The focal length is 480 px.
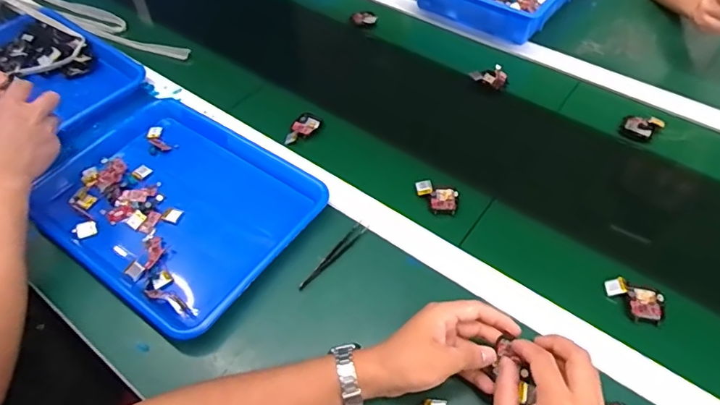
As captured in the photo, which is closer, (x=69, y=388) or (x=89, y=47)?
(x=69, y=388)

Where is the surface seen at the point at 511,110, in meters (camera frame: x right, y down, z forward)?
(0.410, -0.250, 1.309)

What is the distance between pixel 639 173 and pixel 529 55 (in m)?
0.51

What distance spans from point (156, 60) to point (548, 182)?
3.182 ft

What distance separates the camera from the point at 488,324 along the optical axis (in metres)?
0.45

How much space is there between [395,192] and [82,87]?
0.53 meters

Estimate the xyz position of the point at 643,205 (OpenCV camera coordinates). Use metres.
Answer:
(0.659, 0.006, 1.125)

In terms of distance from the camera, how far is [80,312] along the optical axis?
55.6 centimetres

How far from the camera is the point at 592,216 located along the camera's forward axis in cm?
120.2

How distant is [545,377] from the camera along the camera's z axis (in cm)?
38.4

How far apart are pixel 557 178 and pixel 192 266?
3.255 feet

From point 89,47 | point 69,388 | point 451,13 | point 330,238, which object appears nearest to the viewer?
point 330,238

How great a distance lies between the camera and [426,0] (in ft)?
2.85

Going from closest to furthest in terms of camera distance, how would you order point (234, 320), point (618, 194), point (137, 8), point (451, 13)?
point (234, 320), point (451, 13), point (618, 194), point (137, 8)

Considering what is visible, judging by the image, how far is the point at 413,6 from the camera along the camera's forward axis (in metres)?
0.91

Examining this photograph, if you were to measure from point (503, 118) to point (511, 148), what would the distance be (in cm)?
8.5

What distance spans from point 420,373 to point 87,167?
0.52 m

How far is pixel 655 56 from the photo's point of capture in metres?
0.80

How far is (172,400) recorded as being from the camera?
1.347 ft

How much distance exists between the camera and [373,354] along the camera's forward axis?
1.437 feet

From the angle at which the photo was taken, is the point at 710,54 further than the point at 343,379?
Yes

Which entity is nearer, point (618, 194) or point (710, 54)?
point (710, 54)

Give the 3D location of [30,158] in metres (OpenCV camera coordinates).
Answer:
(-0.363, -0.049, 0.534)
